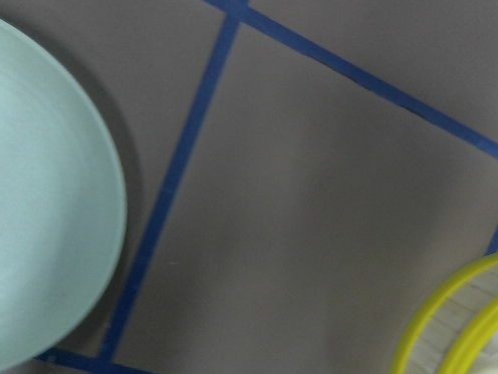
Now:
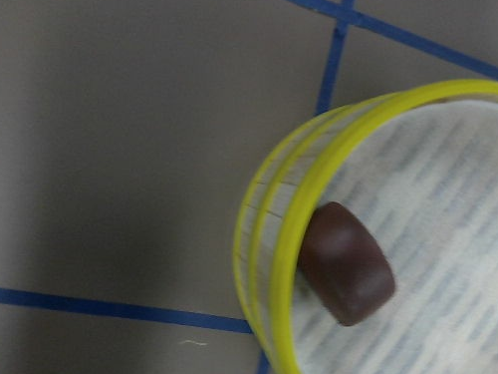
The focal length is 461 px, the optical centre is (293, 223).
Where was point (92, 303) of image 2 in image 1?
[114, 368]
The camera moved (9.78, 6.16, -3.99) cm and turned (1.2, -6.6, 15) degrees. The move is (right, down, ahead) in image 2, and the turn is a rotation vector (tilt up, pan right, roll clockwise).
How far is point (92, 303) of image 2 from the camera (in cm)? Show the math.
In image 1: (114, 368)
Lens distortion: small
Without the rotation = (114, 368) rotated by (-1.2, 6.6, -15) degrees = (214, 407)
Parallax in x = 214 - 92 = 122 px
Pixels from centre = 214 - 293 = -79 px
Depth = (focal length * move right - pixels from centre * move ahead) / parallax = (461 * 9.78 - (-79) * (-3.99)) / 122 = (4508.58 - 315.21) / 122 = 4193.37 / 122 = 34.4 cm
